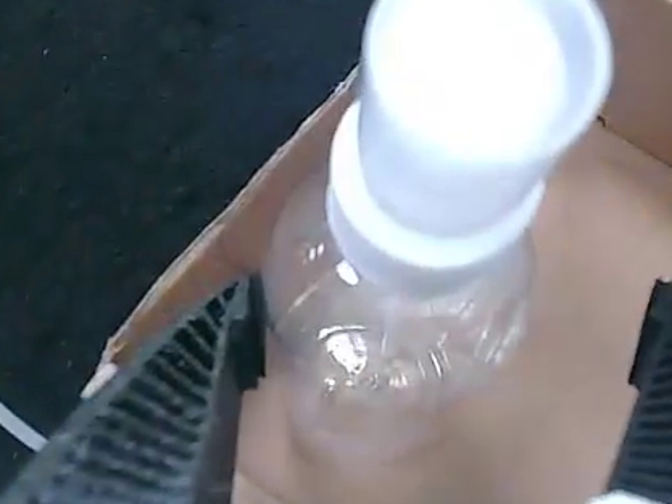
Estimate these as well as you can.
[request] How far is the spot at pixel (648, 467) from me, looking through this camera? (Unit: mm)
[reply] It's about 87 millimetres away.
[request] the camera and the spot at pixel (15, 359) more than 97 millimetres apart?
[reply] yes
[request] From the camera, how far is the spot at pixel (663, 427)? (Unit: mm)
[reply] Close to 92 millimetres.
